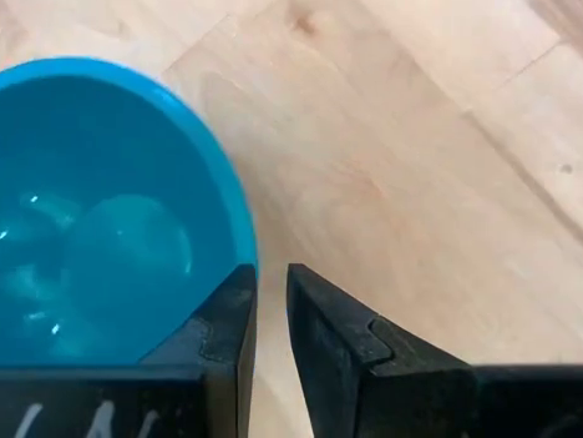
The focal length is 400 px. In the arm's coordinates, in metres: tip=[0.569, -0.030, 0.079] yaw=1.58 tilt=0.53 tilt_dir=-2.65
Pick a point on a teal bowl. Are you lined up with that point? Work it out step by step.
Teal bowl: pixel (67, 230)
Spot straight below the gripper: (305, 278)
Error right in the image ~ -0.106 m
Error up in the image ~ 0.022 m
Image right, in the arm's axes = (cos(yaw), sin(yaw)) = (cos(1.58), sin(1.58)) = (-0.009, 1.000)
Image up, in the arm's axes = (-sin(yaw), cos(yaw)) = (-1.000, -0.009)
Move = error right * image right + error up * image up = -0.106 * (-0.009, 1.000) + 0.022 * (-1.000, -0.009) = (-0.021, -0.106) m
Goal = tip + move = (0.569, -0.030) + (-0.021, -0.106) = (0.548, -0.136) m
Length of the move = sqrt((-0.021)**2 + (-0.106)**2) = 0.108 m
Lined up (within 0.02 m)? 0.108 >= 0.02, so no
